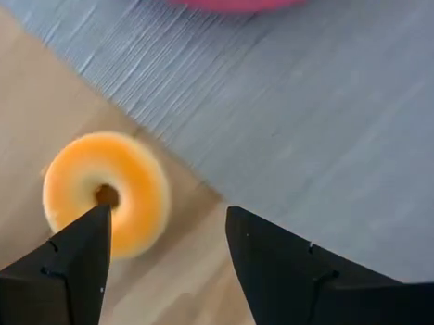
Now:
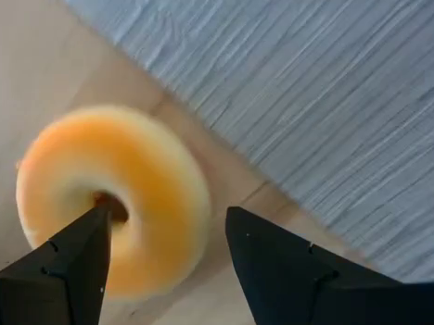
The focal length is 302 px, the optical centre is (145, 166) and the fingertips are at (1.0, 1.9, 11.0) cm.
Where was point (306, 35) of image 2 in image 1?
[218, 96]
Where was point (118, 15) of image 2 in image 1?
[111, 81]
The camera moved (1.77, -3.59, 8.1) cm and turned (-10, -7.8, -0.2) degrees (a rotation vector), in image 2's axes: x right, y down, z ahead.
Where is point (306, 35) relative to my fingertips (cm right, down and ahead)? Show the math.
Match in image 1: (218, 96)
Lens distortion: small
Without the rotation = (218, 96) rotated by (10, 7.8, 0.2) degrees = (270, 33)
Disparity in x = 270 − 306 = -36 px
Pixels from centre = 270 − 145 = 125 px
Depth = (focal length × move right − pixels from centre × move ahead) ÷ disparity = (302 × 1.77 − 125 × 8.1) ÷ (-36) = (534.54 − 1012.5) ÷ (-36) = -477.96 ÷ (-36) = 13.3 cm
Right of the camera = (x − centre x) × depth ÷ focal length = (306 − 145) × 13.3 ÷ 302 = 7.1 cm
Down from the camera = (y − centre y) × depth ÷ focal length = (35 − 166) × 13.3 ÷ 302 = -5.8 cm
From the fingertips = (right, down, depth) − fingertips = (7.1, -5.8, 13.3) − (1.0, 1.9, 11.0) = (6.1, -7.7, 2.3) cm
Between the fingers? no
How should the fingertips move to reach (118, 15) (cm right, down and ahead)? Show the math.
Match in image 1: (111, 81)
Lens distortion: small
Without the rotation = (111, 81) rotated by (10, 7.8, 0.2) degrees = (152, 21)
Disparity in x = 152 − 118 = 34 px
Pixels from centre = 152 − 145 = 7 px
Depth = (focal length × move right − pixels from centre × move ahead) ÷ disparity = (302 × 1.77 − 7 × 8.1) ÷ 34 = (534.54 − 56.7) ÷ 34 = 477.84 ÷ 34 = 14.1 cm
Right of the camera = (x − centre x) × depth ÷ focal length = (118 − 145) × 14.1 ÷ 302 = -1.3 cm
Down from the camera = (y − centre y) × depth ÷ focal length = (15 − 166) × 14.1 ÷ 302 = -7.0 cm
From the fingertips = (right, down, depth) − fingertips = (-1.3, -7.0, 14.1) − (1.0, 1.9, 11.0) = (-2.3, -8.9, 3.1) cm
Between the fingers? no
